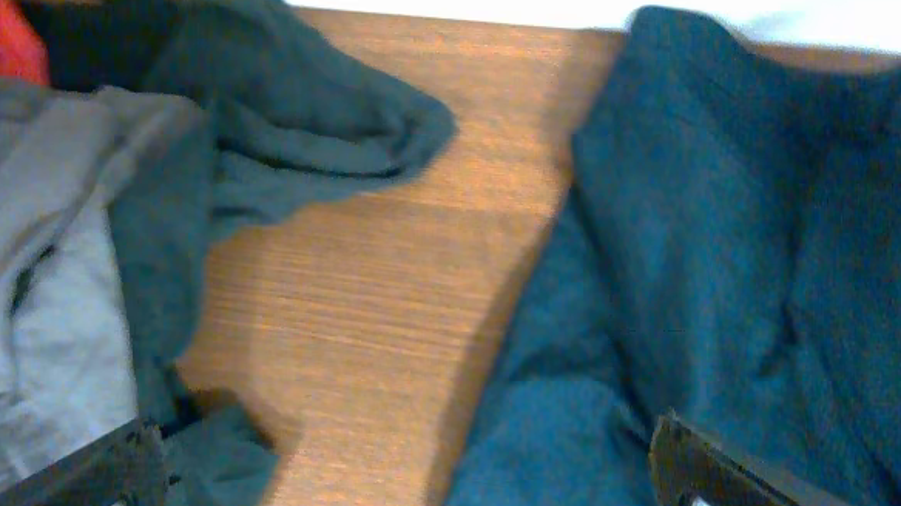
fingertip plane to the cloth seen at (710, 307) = 7.5 in.
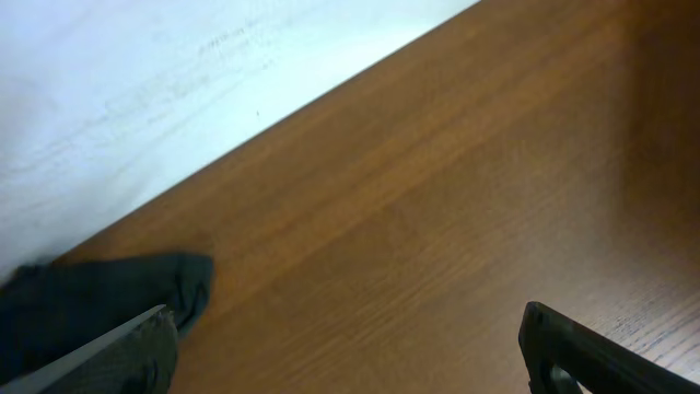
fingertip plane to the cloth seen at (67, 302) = 7.1 in.
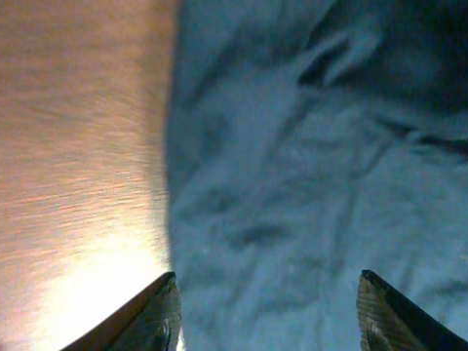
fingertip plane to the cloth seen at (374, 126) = 2.8 in.
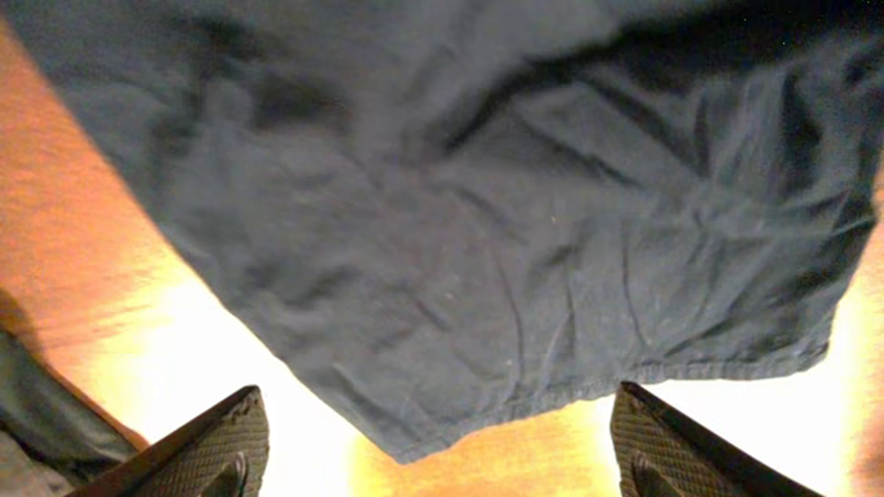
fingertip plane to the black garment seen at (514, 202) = 4.3 in.
